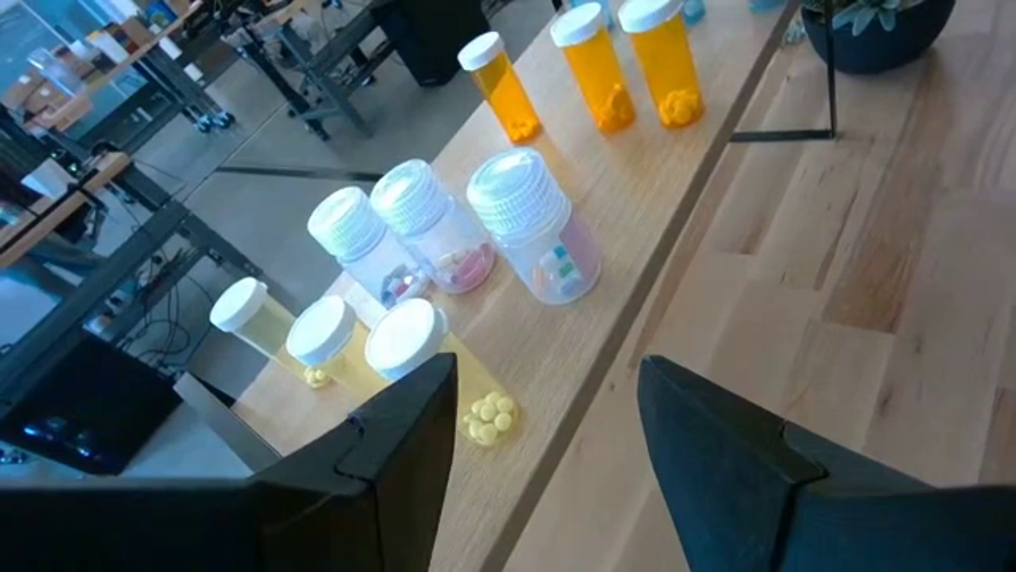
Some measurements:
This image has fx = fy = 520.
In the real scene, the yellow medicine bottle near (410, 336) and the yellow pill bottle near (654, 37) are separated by 0.17 meters, point to point.
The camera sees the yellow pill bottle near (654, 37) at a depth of 0.23 meters.
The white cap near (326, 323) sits 0.18 meters from the camera.
